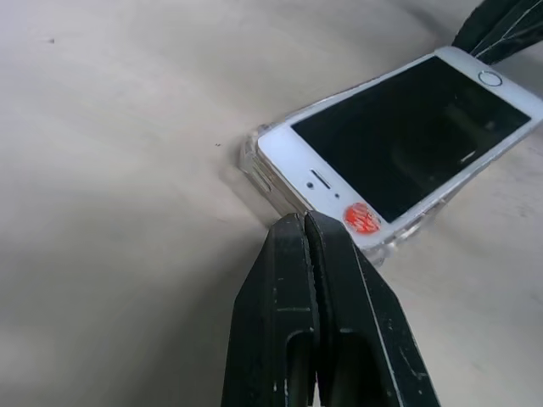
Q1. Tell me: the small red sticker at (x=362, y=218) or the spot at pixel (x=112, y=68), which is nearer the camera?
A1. The small red sticker at (x=362, y=218).

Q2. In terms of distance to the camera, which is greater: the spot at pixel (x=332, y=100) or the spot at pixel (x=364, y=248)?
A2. The spot at pixel (x=332, y=100).

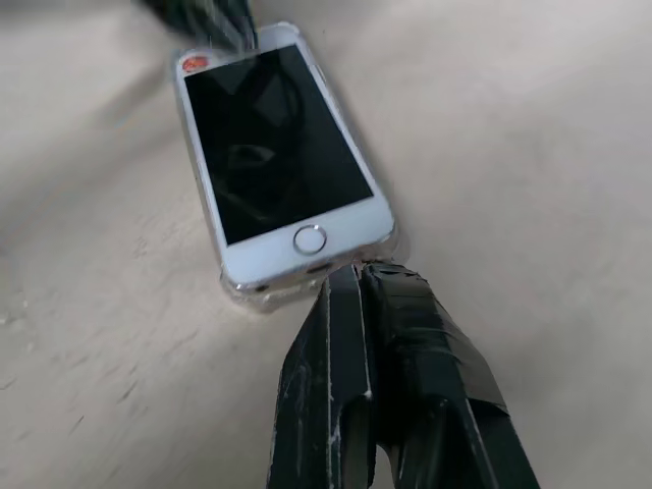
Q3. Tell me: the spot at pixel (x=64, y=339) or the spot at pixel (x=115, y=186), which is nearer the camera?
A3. The spot at pixel (x=64, y=339).

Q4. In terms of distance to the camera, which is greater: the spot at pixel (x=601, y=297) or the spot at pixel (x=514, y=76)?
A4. The spot at pixel (x=514, y=76).

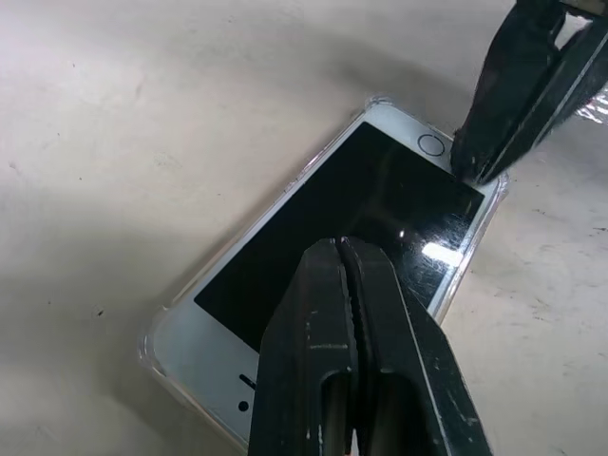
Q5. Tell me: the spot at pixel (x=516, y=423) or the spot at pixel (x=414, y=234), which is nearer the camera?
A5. The spot at pixel (x=516, y=423).

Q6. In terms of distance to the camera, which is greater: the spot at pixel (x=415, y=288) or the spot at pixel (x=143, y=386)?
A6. The spot at pixel (x=415, y=288).

